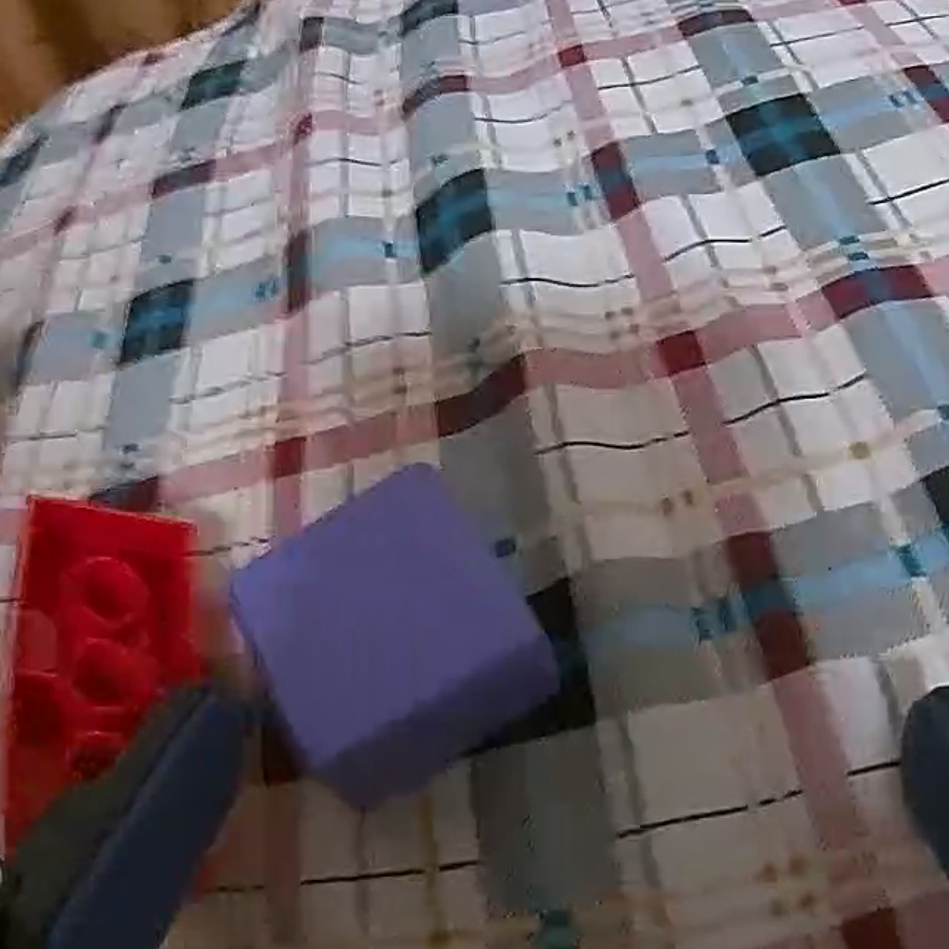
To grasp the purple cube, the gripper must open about 0.037 m.
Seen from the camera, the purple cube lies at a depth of 0.119 m.
